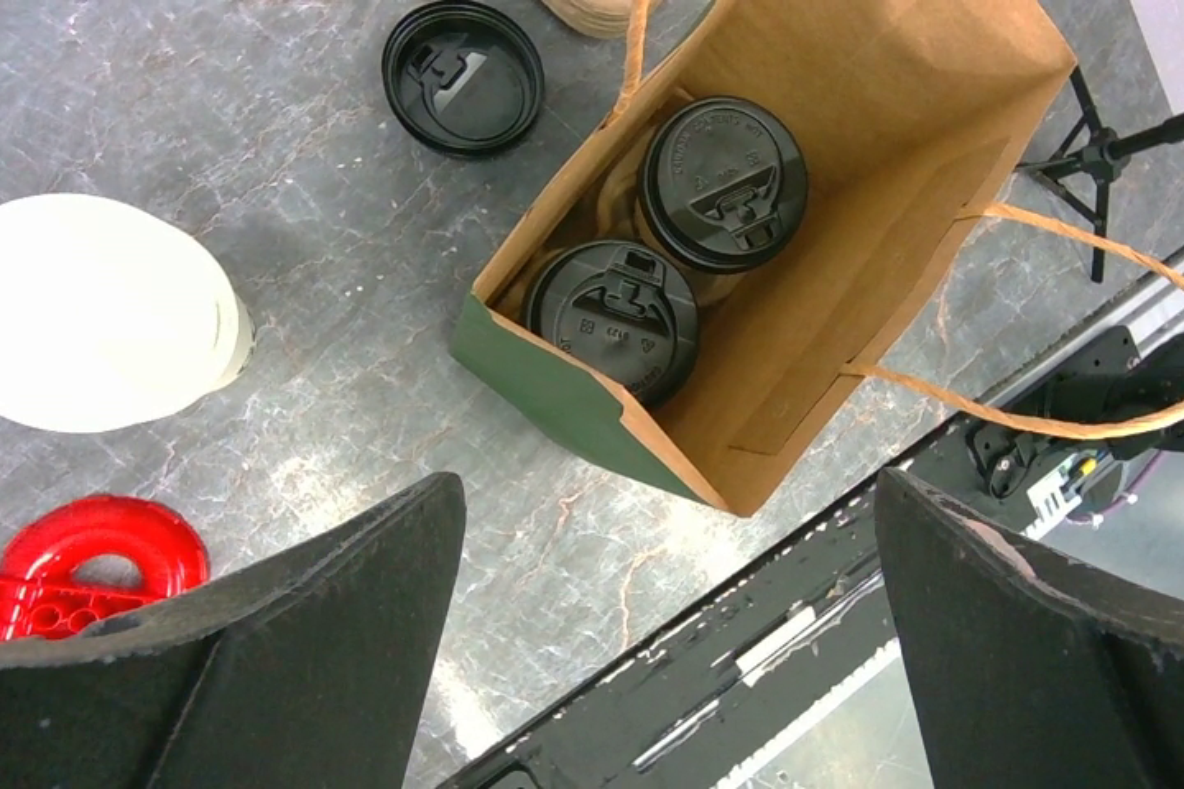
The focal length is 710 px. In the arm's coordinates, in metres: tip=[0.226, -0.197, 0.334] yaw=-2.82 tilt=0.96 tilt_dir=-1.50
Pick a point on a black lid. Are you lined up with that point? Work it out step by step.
Black lid: at (462, 66)
Going straight down, the gripper lands at: (506, 442)
Gap right in the image ~ -0.029 m
Gap up in the image ~ 0.229 m
Image right, in the arm's axes = (cos(yaw), sin(yaw)) = (cos(-2.82), sin(-2.82)) = (-0.949, -0.316)
Image up, in the arm's axes = (-sin(yaw), cos(yaw)) = (0.316, -0.949)
Move = gap right * image right + gap up * image up = -0.029 * (-0.949, -0.316) + 0.229 * (0.316, -0.949) = (0.100, -0.208) m
Target = tip + move = (0.226, -0.197) + (0.100, -0.208) = (0.326, -0.405) m
Length of the move = sqrt(0.100**2 + (-0.208)**2) = 0.231 m
Lined up (within 0.02 m)? 0.231 >= 0.02, so no
